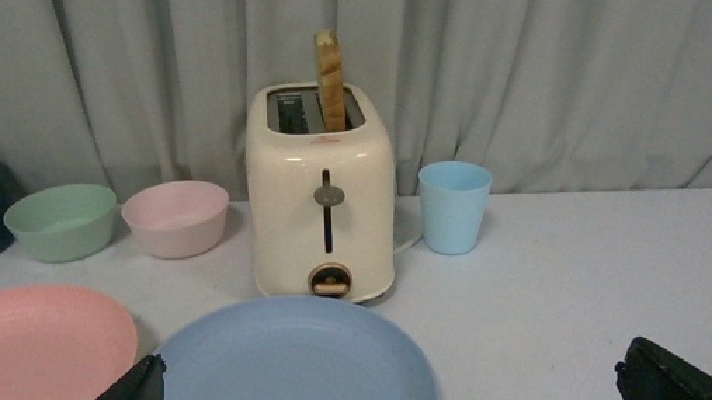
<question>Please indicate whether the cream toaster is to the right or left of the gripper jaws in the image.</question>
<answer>left</answer>
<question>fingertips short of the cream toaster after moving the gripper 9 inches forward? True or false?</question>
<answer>true</answer>
